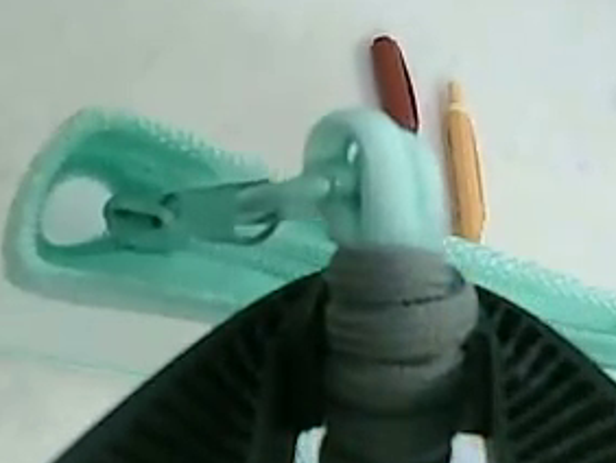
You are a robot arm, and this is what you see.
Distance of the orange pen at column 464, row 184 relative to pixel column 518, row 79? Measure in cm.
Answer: roughly 6.0cm
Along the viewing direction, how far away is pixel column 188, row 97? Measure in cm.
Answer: Around 37.8cm.
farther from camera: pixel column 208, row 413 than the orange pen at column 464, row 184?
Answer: no
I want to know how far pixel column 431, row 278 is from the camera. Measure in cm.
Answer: Estimated at 12.6cm.
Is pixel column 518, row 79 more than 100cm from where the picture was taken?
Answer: no
